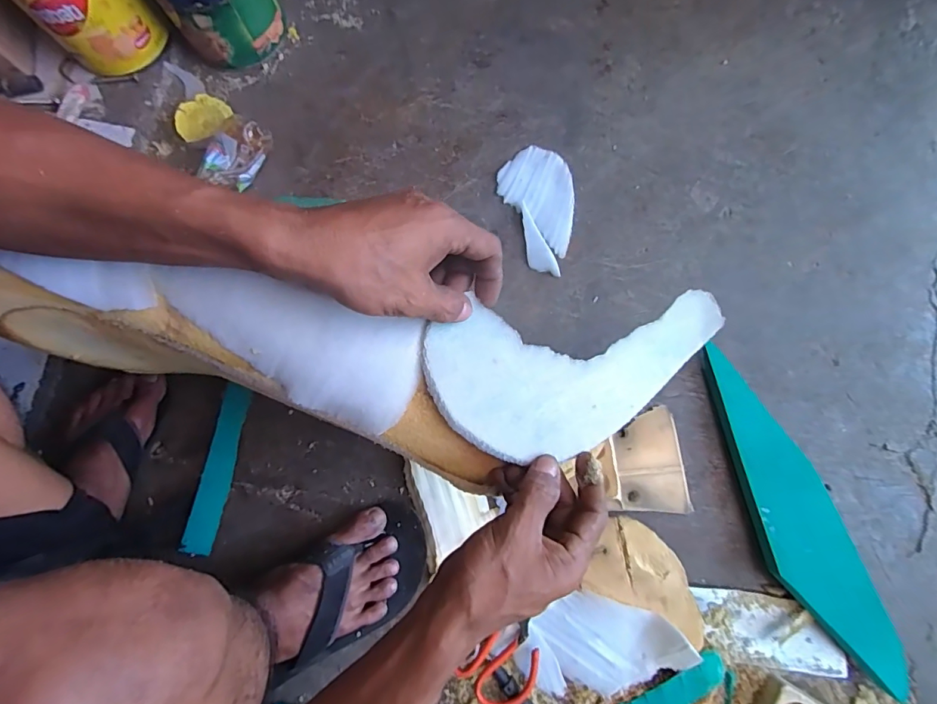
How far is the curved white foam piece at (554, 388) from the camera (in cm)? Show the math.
Endpoints: (422, 344), (724, 324)
Physical size ≈ 25.0 cm
Size in the image = √((724 - 422)² + (344 - 324)²) = 303 px
Focal length ≈ 460 px
Depth = focal length × physical size / size in the image = 460 × 25.0 / 303 = 38.0 cm
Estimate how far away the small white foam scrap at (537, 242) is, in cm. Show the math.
Endpoints: (521, 205), (560, 276)
Physical size ≈ 11.0 cm
Size in the image = √((560 - 521)² + (276 - 205)²) = 81 px
Depth = focal length × physical size / size in the image = 460 × 11.0 / 81 = 62.5 cm
